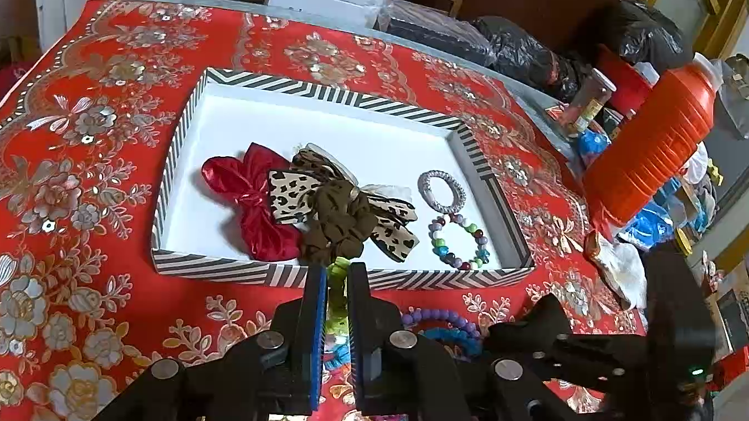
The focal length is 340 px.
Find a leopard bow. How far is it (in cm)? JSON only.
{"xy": [317, 191], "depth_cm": 27.7}
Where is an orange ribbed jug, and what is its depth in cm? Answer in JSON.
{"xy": [610, 176], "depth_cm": 42.5}
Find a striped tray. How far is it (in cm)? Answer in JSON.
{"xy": [505, 234], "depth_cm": 33.2}
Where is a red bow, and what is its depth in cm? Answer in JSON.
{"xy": [241, 181], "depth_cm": 26.0}
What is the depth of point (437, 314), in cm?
25.6
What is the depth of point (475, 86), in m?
0.643
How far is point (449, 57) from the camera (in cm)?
72.0
